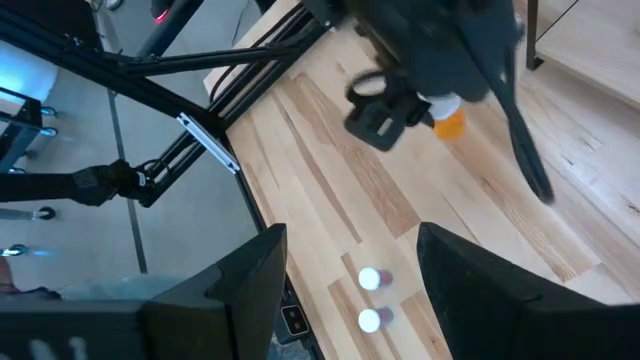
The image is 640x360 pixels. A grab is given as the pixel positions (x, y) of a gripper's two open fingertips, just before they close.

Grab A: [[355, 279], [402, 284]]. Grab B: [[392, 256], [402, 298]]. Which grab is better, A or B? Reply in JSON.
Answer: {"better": "A", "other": "slips"}

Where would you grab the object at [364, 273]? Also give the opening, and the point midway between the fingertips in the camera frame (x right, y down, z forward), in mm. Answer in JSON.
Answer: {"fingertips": [[376, 260], [379, 297]], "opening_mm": 47, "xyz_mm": [72, 128, 429]}

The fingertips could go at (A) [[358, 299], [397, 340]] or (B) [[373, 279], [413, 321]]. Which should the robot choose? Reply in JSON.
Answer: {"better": "A", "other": "misses"}

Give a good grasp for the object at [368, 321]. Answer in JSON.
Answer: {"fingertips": [[372, 299], [384, 337]]}

